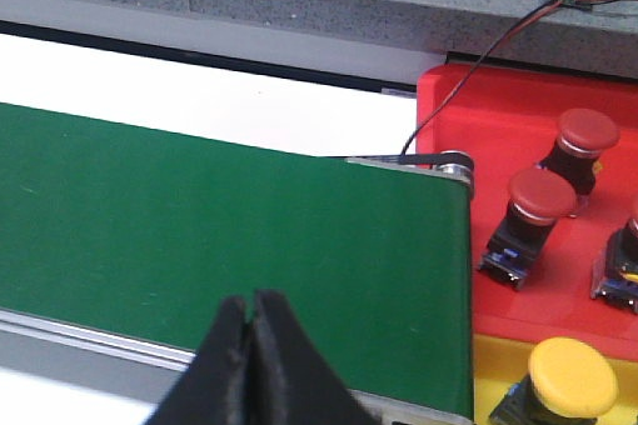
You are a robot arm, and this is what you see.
(1) For a 20mm opening, is the yellow button at pixel (573, 381) narrow enough? Answer yes or no.
Solution: no
(2) closer to camera: the yellow button at pixel (573, 381) or the red tray at pixel (504, 113)?
Solution: The yellow button, it seems.
(3) what's the real distance the red tray at pixel (504, 113) to the yellow button at pixel (573, 381)
In millimeters, please.
Solution: It's about 287mm.
